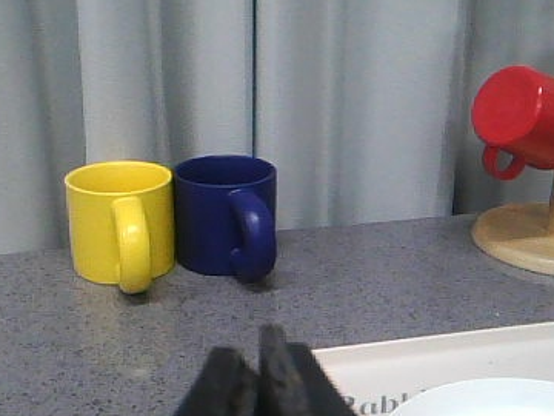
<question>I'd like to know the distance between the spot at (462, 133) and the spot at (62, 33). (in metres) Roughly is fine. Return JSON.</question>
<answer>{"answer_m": 0.39}</answer>
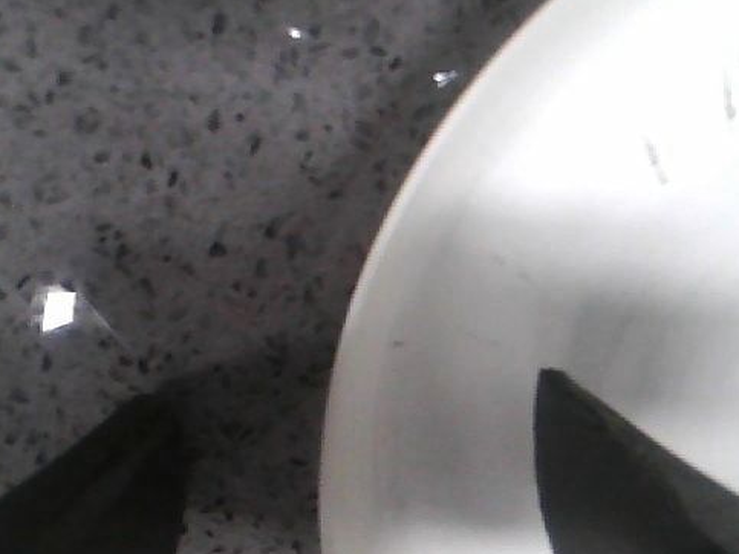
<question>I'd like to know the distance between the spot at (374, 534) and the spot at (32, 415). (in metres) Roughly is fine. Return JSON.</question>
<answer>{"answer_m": 0.06}</answer>
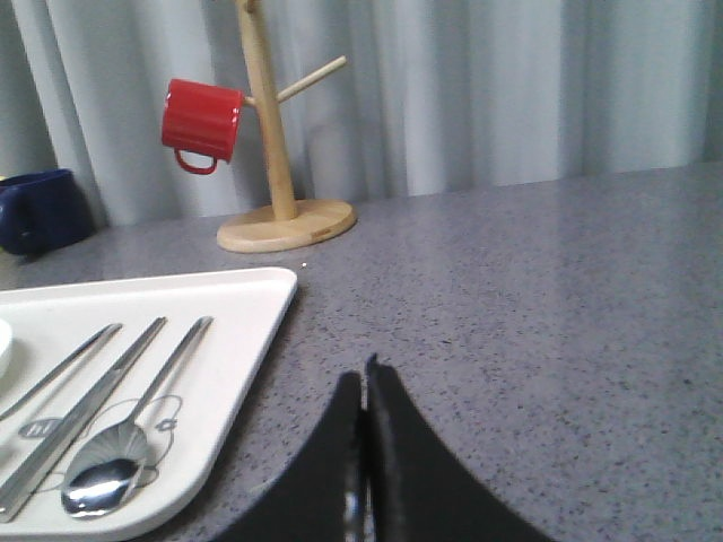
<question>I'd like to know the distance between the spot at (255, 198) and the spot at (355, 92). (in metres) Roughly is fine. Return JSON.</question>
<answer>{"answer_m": 0.18}</answer>
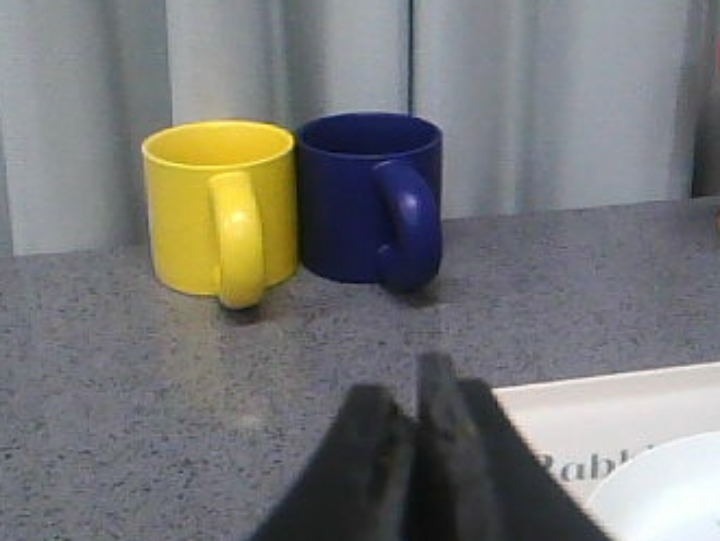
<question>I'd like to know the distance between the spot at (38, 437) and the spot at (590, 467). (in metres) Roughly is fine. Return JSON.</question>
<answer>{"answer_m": 0.25}</answer>
